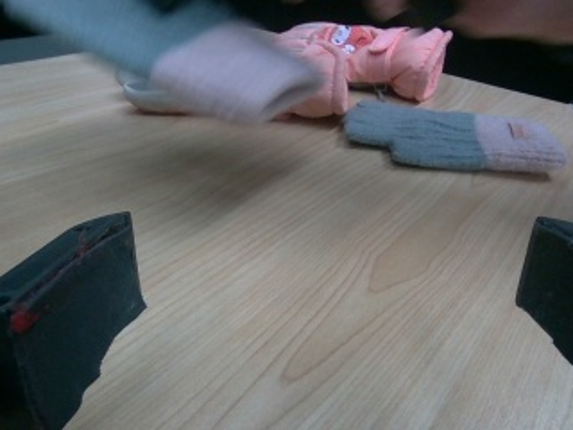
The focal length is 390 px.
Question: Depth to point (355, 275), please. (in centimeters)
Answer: 18.4 centimeters.

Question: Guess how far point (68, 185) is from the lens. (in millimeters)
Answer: 237 millimeters.

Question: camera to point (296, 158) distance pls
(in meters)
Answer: 0.276 meters.

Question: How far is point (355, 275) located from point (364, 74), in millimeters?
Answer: 262 millimeters.

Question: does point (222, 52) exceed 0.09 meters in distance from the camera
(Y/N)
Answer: Y.

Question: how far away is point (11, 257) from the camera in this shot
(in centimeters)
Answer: 18.4 centimeters.

